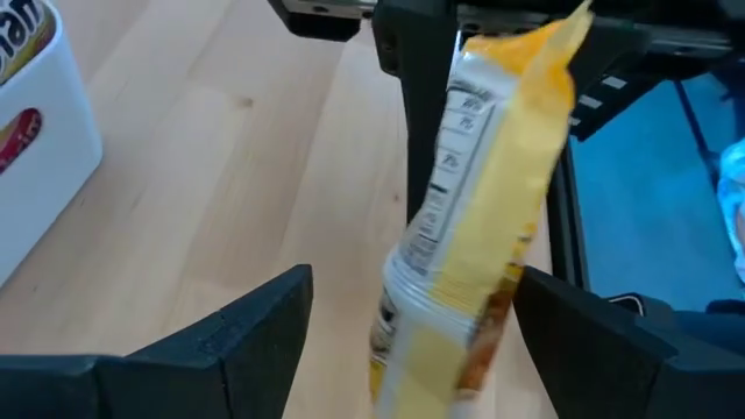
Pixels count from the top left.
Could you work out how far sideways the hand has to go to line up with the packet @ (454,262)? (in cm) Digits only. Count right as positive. 0.8
